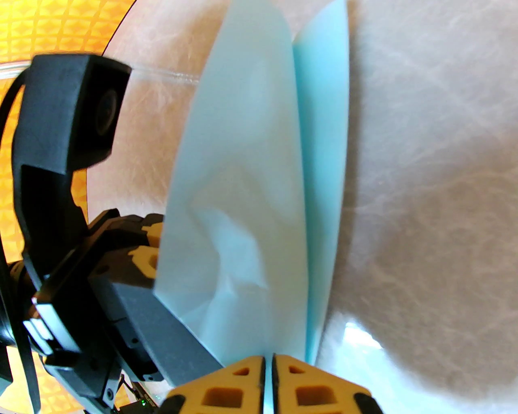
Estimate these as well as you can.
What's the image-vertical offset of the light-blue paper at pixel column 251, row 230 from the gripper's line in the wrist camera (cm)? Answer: 4.2 cm up
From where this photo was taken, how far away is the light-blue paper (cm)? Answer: 8.9 cm
